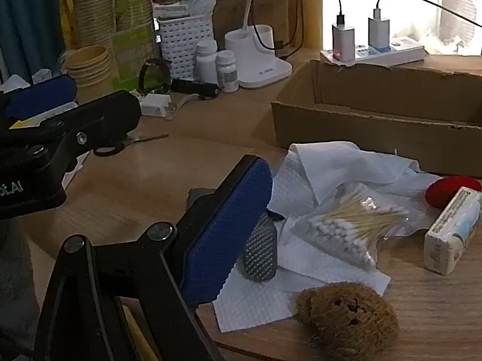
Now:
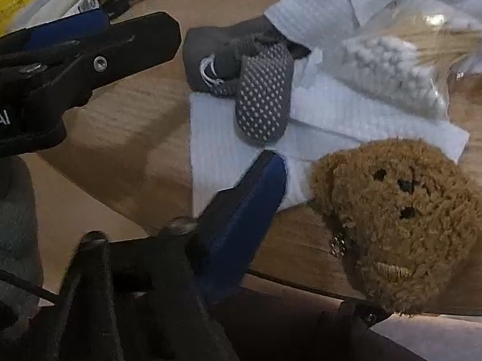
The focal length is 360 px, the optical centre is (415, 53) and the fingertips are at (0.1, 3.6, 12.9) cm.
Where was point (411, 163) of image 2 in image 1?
[354, 296]
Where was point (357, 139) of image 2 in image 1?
[321, 281]
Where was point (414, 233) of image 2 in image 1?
[357, 332]
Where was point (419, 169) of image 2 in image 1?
[359, 300]
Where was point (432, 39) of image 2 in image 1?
[366, 219]
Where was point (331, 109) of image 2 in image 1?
[303, 261]
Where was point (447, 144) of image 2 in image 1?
[376, 284]
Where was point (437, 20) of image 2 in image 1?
[369, 206]
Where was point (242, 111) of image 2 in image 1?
[248, 262]
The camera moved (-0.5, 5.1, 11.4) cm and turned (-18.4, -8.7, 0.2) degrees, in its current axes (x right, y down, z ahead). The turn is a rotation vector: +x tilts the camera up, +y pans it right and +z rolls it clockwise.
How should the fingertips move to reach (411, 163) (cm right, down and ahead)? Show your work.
In image 1: (354, 296)
Lens distortion: too large to triangulate
Estimated depth ≈ 13.3 cm
Right of the camera = (x - centre x) * depth / focal length = (411 - 415) * 13.3 / 360 = -0.1 cm
Down from the camera = (y - centre y) * depth / focal length = (163 - 53) * 13.3 / 360 = 4.1 cm
From the fingertips = (right, down, depth) - fingertips = (-0.1, 4.1, 13.3) - (0.1, 3.6, 12.9) = (-0.2, 0.5, 0.4) cm
Would closing now pinch that exact spot? yes
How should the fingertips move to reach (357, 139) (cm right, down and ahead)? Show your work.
In image 1: (321, 281)
Lens distortion: too large to triangulate
Estimated depth ≈ 16.7 cm
Right of the camera ≈ -2.8 cm
Down from the camera ≈ 4.1 cm
From the fingertips = (right, down, depth) - fingertips = (-2.8, 4.1, 16.7) - (0.1, 3.6, 12.9) = (-2.9, 0.5, 3.8) cm
Would closing now pinch that exact spot? no
